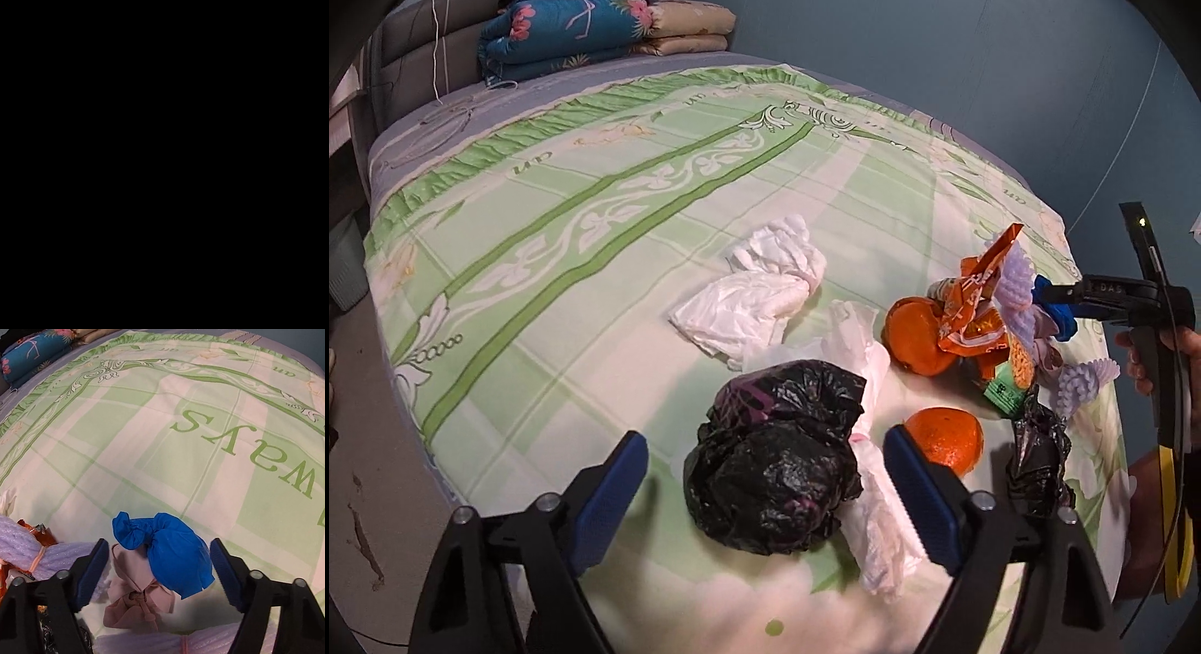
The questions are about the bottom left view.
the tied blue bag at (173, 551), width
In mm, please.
~40 mm
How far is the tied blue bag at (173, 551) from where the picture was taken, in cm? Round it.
~11 cm
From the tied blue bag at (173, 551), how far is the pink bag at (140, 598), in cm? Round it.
~6 cm
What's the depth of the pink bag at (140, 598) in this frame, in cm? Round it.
~13 cm
